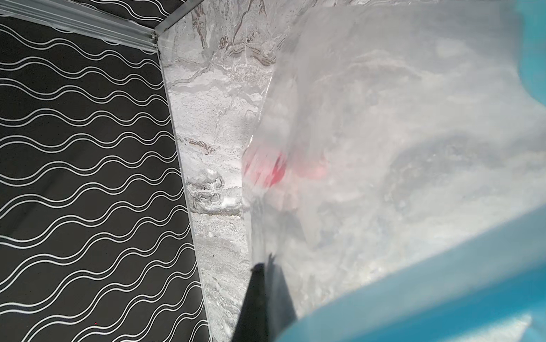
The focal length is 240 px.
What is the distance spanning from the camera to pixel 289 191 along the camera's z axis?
36.5 centimetres

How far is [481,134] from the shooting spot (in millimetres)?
239

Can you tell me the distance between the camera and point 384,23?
263 millimetres

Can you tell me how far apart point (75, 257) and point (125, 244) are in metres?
0.075

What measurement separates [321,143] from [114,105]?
16.25 inches

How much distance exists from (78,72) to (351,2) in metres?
0.475

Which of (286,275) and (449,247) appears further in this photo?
(286,275)

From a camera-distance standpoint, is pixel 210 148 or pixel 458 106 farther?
pixel 210 148

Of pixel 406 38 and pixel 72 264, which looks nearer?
pixel 406 38

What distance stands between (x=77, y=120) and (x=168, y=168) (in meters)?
0.187

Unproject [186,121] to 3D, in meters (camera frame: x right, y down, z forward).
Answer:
(-0.172, -0.095, 0.459)

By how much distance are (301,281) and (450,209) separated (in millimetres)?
222

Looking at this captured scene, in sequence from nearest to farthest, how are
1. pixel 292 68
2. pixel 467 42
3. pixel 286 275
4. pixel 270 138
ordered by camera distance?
pixel 467 42
pixel 292 68
pixel 270 138
pixel 286 275

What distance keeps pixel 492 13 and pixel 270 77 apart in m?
0.257

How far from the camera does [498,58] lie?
0.221 meters

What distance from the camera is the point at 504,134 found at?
0.756ft

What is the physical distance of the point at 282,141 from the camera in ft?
1.172

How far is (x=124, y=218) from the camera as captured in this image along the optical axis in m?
0.449

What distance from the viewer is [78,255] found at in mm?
387

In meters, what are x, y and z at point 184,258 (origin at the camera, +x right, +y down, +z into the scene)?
(-0.199, 0.179, 0.546)

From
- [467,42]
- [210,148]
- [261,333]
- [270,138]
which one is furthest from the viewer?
[210,148]

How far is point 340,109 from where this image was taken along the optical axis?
12.05 inches

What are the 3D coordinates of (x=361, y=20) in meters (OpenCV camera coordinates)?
(0.110, -0.174, 0.274)
